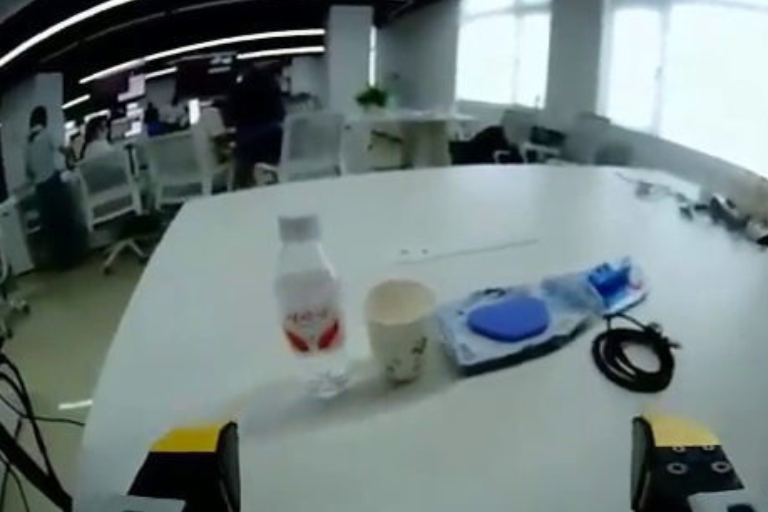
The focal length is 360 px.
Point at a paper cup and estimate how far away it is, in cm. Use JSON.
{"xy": [399, 328], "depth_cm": 29.7}
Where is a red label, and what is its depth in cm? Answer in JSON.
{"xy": [305, 313], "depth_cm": 26.0}
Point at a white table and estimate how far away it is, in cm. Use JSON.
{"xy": [455, 464], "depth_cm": 25.9}
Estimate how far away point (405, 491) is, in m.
0.235
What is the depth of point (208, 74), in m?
2.358
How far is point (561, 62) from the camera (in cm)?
268.4
